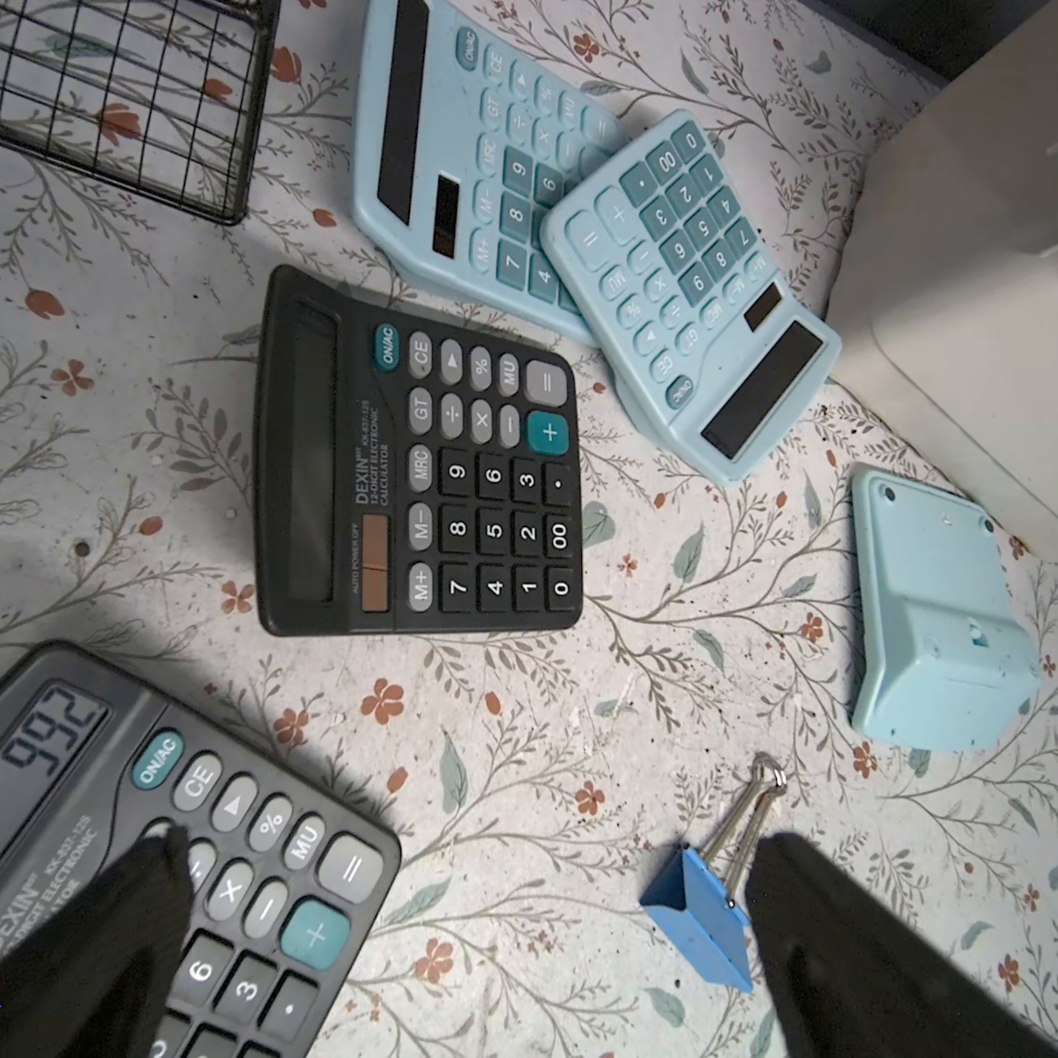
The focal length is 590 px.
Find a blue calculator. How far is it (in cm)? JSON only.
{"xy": [718, 350], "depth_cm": 29.0}
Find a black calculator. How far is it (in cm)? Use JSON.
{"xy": [418, 428], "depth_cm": 23.2}
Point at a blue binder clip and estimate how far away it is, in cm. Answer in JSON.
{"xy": [688, 901], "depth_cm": 25.3}
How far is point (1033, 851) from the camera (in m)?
0.37
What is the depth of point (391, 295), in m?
0.26
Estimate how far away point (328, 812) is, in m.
0.21
